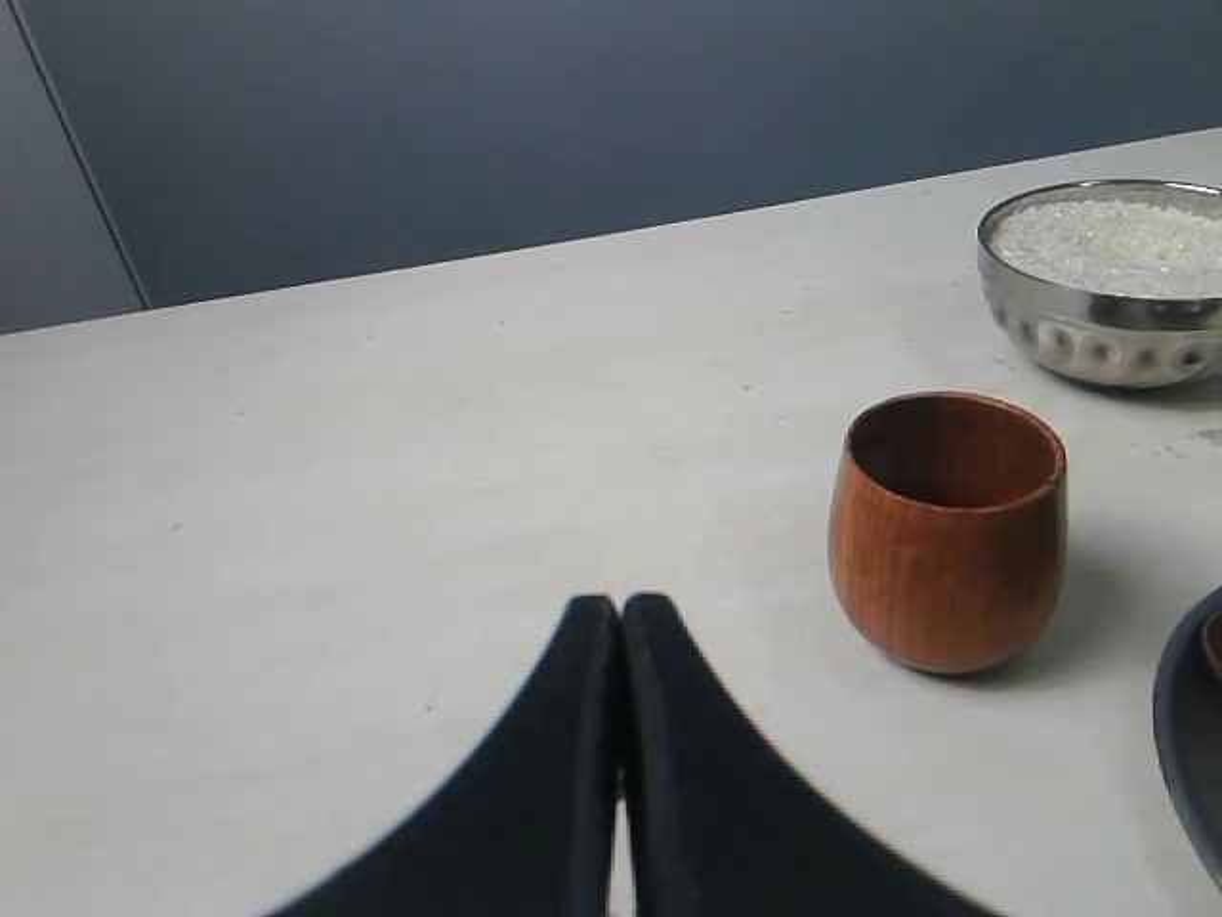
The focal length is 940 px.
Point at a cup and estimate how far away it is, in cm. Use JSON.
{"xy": [948, 554], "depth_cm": 28.3}
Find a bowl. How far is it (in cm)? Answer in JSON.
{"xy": [1100, 335], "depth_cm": 40.8}
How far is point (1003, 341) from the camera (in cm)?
50.3
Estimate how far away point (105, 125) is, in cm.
88.6
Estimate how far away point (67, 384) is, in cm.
58.6
